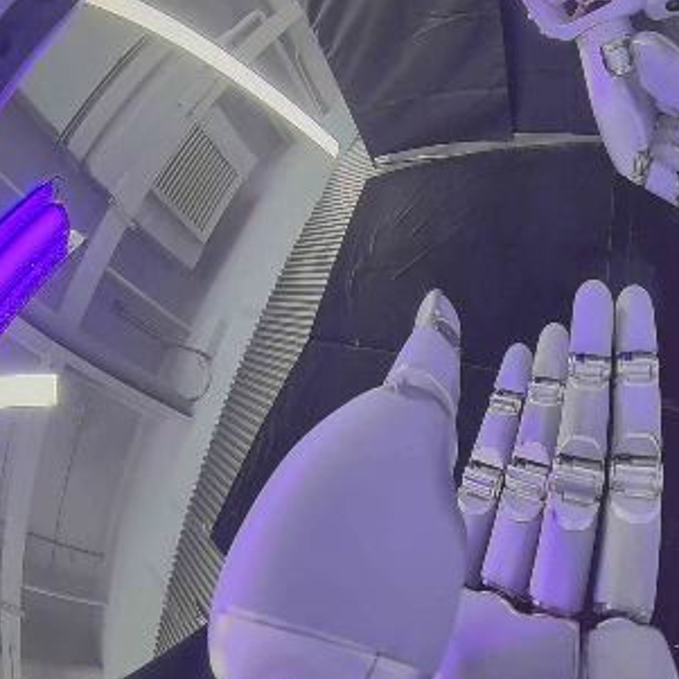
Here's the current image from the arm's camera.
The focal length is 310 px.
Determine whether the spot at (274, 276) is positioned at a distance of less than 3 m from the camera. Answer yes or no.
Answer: yes
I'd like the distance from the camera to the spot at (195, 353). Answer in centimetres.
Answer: 204.5
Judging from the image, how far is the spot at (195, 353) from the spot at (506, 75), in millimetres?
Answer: 2110
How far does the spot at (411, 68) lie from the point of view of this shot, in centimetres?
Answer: 106.6
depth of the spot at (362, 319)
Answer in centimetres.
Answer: 112.4
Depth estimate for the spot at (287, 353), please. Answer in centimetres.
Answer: 135.6
